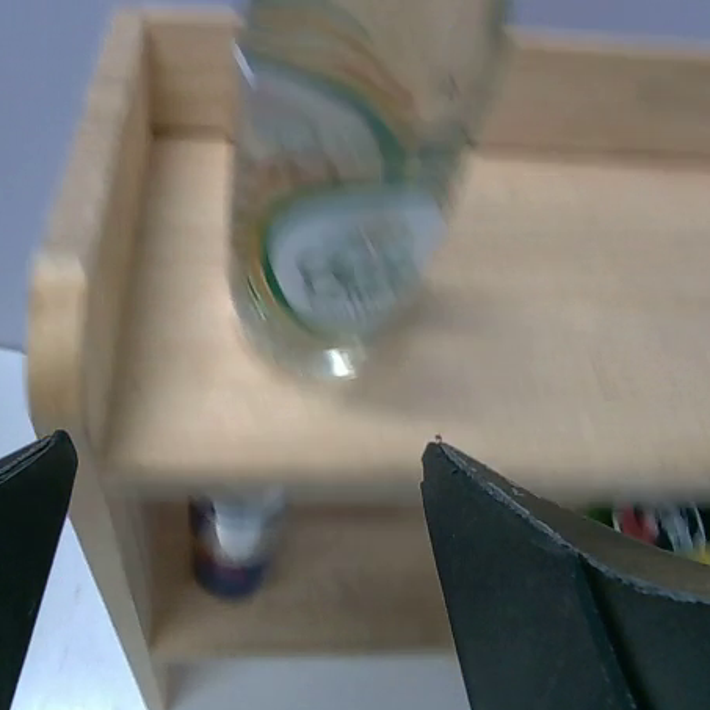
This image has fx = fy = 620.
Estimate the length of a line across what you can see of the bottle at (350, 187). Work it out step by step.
True size ~ 5.8 cm
Edge pixels: (234, 183), (451, 191)
Size in the image = sqrt((451 - 234)**2 + (191 - 183)**2) = 217 px
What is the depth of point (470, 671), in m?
0.114
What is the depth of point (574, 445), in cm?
20.7
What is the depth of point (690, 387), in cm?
22.8
